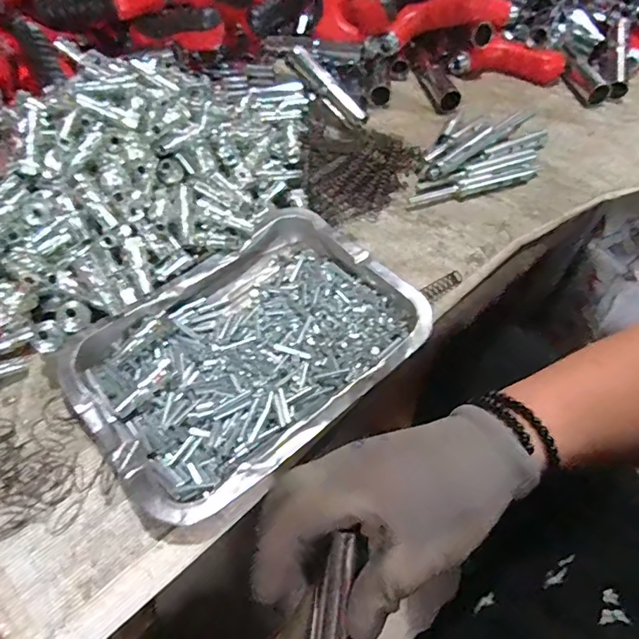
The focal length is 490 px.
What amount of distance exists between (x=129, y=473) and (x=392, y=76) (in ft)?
1.93

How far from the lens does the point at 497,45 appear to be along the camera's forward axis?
0.66 metres

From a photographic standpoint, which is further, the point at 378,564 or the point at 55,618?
the point at 55,618

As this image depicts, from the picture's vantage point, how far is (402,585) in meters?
0.24

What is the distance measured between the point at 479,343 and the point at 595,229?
1.355 ft

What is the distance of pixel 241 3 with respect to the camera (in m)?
0.61

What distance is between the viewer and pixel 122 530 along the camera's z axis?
324mm

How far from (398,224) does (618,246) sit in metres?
0.52

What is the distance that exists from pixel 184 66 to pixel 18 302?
33.8 centimetres

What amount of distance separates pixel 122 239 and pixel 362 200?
9.43 inches

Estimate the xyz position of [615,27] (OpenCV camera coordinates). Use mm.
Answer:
(407, -403, 676)

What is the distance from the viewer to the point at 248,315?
42.2 centimetres

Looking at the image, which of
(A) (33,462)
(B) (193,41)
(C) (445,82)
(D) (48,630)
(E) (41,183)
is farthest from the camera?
(C) (445,82)

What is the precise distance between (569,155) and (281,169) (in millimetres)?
334

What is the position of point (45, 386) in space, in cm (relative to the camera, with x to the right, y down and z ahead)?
(-21.5, 5.3, 38.4)

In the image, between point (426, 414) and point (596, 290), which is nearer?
point (426, 414)

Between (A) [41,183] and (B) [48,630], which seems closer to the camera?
(B) [48,630]

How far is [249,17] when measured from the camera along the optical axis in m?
0.63

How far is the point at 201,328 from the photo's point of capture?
414 millimetres

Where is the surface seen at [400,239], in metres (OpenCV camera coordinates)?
(0.079, -0.078, 0.479)

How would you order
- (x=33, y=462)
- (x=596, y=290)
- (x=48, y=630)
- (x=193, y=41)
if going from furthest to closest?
1. (x=596, y=290)
2. (x=193, y=41)
3. (x=33, y=462)
4. (x=48, y=630)

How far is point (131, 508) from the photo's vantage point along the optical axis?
33.1 cm

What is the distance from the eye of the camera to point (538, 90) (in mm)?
653
